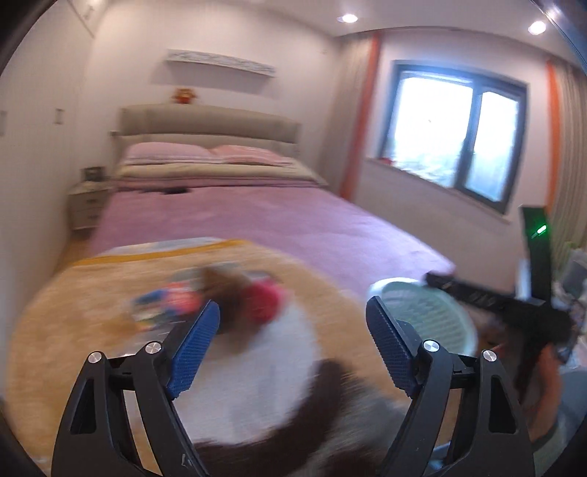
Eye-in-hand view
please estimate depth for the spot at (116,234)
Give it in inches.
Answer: 27 in or so.
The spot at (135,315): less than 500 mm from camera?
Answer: yes
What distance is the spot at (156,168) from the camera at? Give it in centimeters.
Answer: About 123 cm.
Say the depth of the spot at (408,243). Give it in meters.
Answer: Close to 1.24 m.
